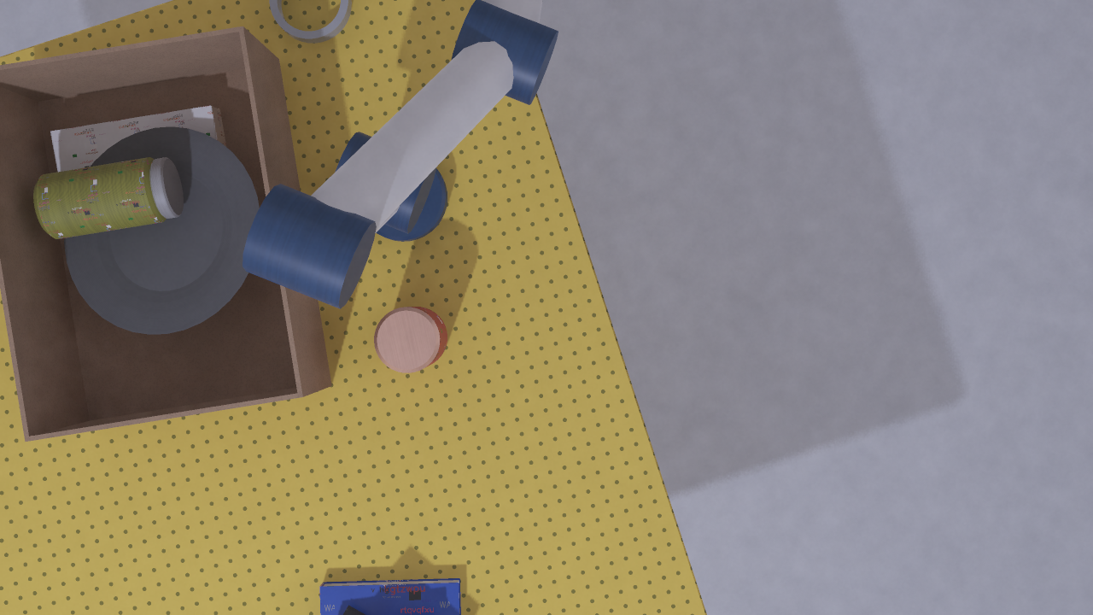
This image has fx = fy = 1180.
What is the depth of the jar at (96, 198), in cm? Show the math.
True size ≈ 15.7 cm
Endpoints: (35, 209), (181, 185)
Size in pixels = √((181 - 35)² + (209 - 185)²) = 148 px
Distance from the camera = focal length · true size / size in pixels = 1180 · 15.7 / 148 = 125.2 cm
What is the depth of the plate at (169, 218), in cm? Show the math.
True size ≈ 24.2 cm
Endpoints: (129, 329), (201, 132)
Size in pixels = √((201 - 129)² + (329 - 132)²) = 210 px
Distance from the camera = focal length · true size / size in pixels = 1180 · 24.2 / 210 = 136.0 cm
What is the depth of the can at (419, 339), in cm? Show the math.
True size ≈ 8.1 cm
Endpoints: (374, 339), (447, 339)
Size in pixels = 447 - 374 = 73 px
Distance from the camera = focal length · true size / size in pixels = 1180 · 8.1 / 73 = 130.9 cm
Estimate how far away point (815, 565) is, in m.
2.376
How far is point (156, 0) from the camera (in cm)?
237.1
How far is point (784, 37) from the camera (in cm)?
237.2
